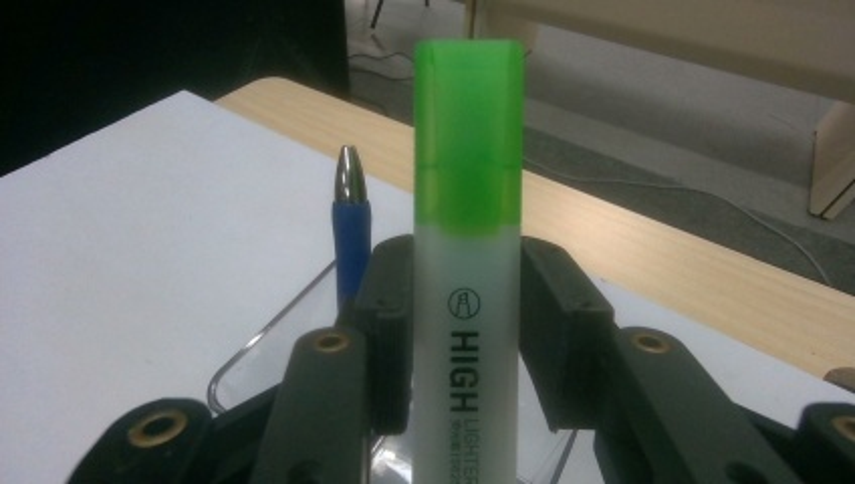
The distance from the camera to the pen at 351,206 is 12.8cm.
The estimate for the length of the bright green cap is 3.3cm.
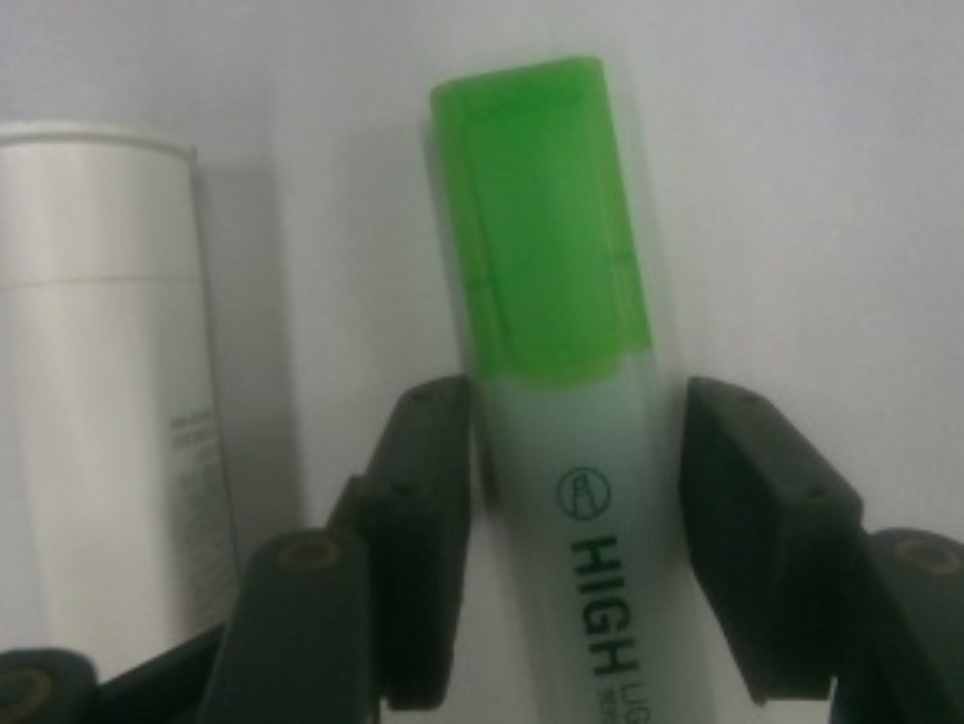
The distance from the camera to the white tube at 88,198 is 8.6cm.
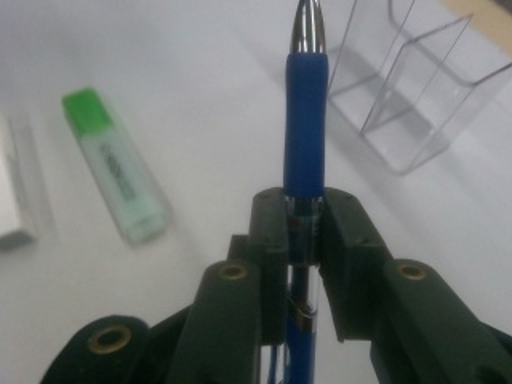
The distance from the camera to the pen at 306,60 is 7.6cm.
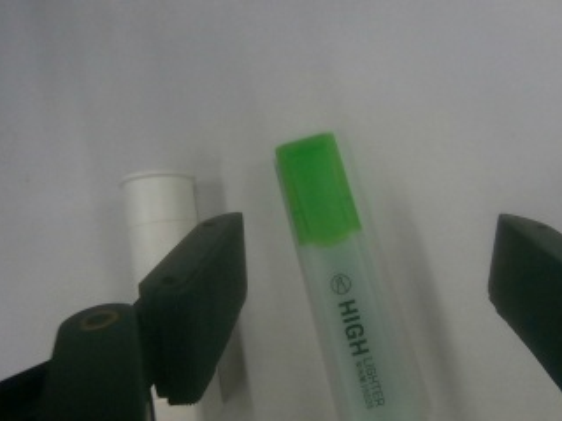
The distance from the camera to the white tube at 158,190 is 13.4cm.
